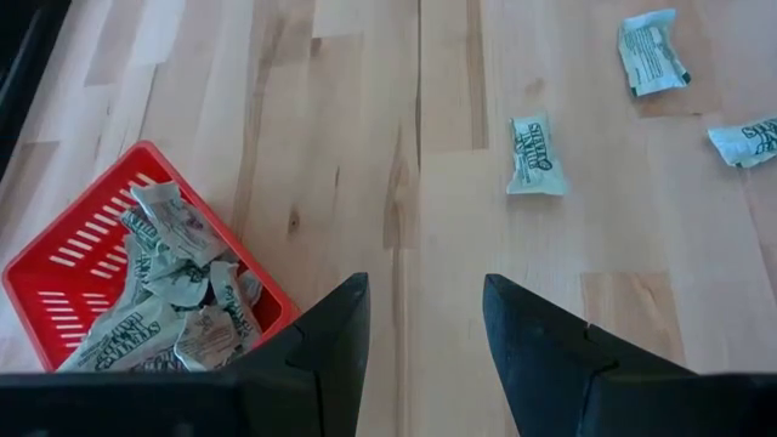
Question: Would lifting the pale green Stevia packet seen at x=657, y=73 straight up in the picture leave it on the right side of the image?
Answer: yes

Question: If the pale green Stevia packet seen at x=657, y=73 were slid straight up to the top edge of the photo, would it still be in the right half?
Answer: yes

